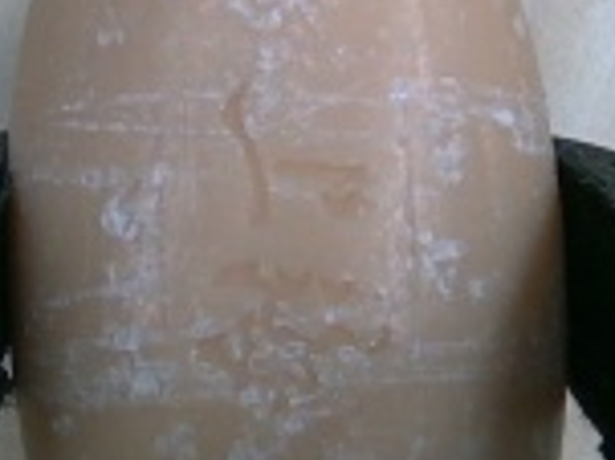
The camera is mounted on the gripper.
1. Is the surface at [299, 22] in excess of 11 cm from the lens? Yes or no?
no
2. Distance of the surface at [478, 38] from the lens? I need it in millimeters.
84
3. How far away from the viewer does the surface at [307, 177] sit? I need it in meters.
0.076
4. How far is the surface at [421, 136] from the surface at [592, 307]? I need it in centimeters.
2.5
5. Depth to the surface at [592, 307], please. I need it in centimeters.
8.9
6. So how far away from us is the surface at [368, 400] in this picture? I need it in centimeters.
7.6
